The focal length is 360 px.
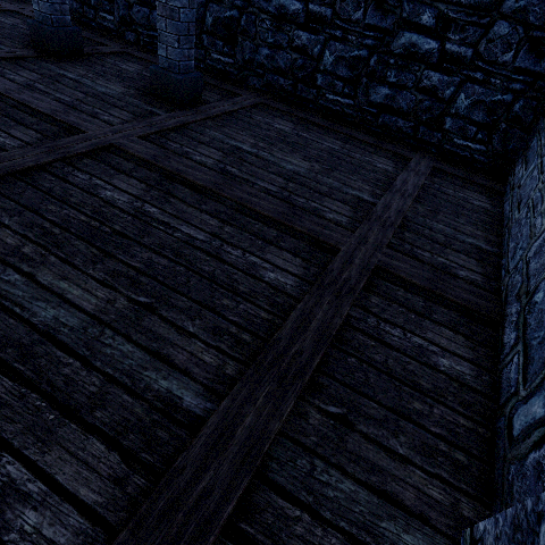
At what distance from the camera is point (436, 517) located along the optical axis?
163cm

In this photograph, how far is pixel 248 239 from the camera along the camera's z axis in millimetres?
3045

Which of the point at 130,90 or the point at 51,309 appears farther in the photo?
the point at 130,90

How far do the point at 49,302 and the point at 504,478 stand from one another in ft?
8.60

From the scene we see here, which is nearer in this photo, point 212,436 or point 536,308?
point 212,436

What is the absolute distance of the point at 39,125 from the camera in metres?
3.99

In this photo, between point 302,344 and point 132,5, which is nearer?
point 302,344

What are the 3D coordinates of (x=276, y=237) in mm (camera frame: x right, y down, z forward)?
(45, -301, 3127)

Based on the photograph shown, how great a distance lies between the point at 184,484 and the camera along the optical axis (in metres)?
1.57

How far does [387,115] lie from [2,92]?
204 inches

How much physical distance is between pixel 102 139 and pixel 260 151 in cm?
173

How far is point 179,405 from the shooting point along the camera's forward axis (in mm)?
1862

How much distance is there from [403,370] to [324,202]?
81.0 inches

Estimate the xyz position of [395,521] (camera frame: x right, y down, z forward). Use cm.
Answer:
(55, 110, 159)

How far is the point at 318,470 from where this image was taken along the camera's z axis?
1.72 metres

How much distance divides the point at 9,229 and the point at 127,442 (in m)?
1.85

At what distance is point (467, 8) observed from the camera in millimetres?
4696

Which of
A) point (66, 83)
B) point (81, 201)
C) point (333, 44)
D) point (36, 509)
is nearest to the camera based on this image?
point (36, 509)

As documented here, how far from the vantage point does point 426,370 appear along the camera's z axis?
7.43 ft

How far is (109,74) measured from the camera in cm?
580

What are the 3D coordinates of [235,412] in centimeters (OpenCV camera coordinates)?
(-18, 70, 184)

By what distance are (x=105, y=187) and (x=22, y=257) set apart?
104 centimetres

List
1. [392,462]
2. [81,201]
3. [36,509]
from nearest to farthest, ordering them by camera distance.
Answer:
[36,509], [392,462], [81,201]
